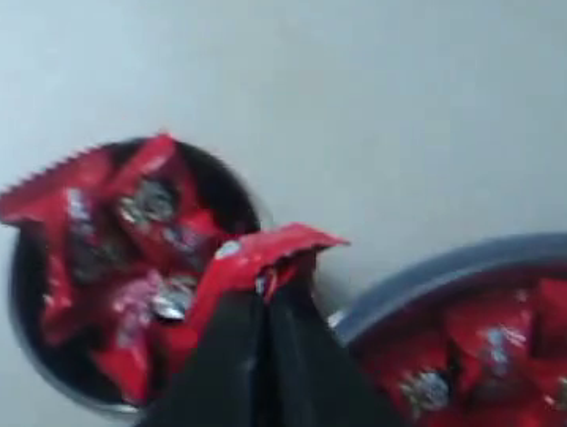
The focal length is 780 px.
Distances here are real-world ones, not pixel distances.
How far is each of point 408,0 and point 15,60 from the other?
150 mm

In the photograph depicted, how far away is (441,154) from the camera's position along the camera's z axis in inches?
10.76

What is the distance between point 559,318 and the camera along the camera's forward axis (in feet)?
0.76

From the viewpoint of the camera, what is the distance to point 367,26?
28.6 cm

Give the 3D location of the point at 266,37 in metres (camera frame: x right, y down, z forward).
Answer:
(-0.006, -0.066, 0.287)

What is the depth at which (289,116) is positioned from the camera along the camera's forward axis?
0.916 feet

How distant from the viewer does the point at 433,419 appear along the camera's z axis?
23.4cm

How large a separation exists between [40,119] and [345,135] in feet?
0.37

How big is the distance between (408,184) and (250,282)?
165 millimetres

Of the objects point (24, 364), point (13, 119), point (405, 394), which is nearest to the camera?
point (405, 394)

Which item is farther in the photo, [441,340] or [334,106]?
[334,106]

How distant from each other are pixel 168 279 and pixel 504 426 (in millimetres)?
118

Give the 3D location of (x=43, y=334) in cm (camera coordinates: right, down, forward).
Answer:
(-5.8, 2.9, 19.0)

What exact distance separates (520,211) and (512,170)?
0.57 inches

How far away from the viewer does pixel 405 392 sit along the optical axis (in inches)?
9.27

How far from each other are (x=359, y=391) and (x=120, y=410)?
11.2cm

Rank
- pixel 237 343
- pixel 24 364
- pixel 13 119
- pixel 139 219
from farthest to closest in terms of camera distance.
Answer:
1. pixel 13 119
2. pixel 24 364
3. pixel 139 219
4. pixel 237 343

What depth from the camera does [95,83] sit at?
286 millimetres

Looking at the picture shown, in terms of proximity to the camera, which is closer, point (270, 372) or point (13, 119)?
point (270, 372)

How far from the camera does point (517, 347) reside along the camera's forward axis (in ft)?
0.77

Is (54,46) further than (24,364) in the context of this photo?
Yes

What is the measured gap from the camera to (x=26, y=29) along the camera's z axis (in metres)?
0.29

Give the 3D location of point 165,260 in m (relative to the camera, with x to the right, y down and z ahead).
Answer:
(-0.028, 0.011, 0.186)
